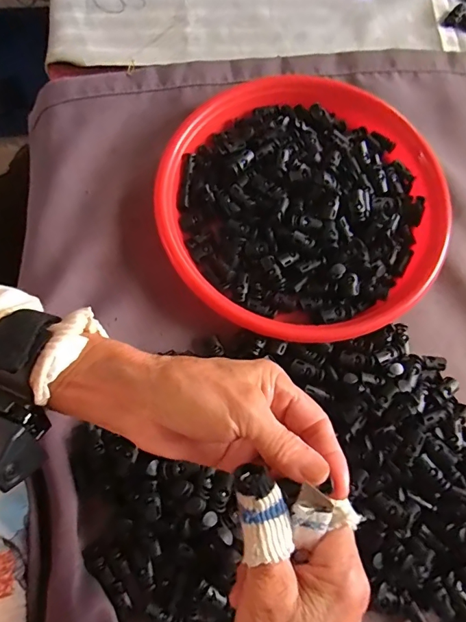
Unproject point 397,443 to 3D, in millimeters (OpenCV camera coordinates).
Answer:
(124, 100, 324)

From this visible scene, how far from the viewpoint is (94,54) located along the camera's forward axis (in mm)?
442

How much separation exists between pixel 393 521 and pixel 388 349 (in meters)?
0.130

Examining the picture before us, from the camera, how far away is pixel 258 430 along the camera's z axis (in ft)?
0.705

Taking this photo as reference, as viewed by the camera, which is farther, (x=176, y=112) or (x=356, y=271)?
(x=176, y=112)

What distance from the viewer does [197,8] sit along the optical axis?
471 millimetres

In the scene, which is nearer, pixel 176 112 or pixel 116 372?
pixel 116 372

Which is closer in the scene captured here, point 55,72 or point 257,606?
point 257,606

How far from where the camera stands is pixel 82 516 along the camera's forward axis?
1.037ft

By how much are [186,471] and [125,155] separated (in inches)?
11.57

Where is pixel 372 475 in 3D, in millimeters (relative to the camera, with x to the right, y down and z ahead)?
(103, 122, 316)

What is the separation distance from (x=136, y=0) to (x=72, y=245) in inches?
11.96

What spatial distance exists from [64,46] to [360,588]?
0.521 meters

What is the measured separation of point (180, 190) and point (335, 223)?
143mm

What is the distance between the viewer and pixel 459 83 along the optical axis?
0.449 meters

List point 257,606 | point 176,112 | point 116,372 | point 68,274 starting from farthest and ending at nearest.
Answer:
point 176,112 > point 68,274 > point 116,372 > point 257,606

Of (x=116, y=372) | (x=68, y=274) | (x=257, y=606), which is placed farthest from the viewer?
(x=68, y=274)

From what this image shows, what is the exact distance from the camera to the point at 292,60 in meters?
0.452

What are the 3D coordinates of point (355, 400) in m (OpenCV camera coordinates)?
(0.094, 0.069, 0.330)

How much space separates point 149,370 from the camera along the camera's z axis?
0.737ft

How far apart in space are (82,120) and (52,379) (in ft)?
0.952

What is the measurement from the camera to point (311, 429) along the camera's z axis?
23.9 centimetres

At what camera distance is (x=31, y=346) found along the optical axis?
0.230 m
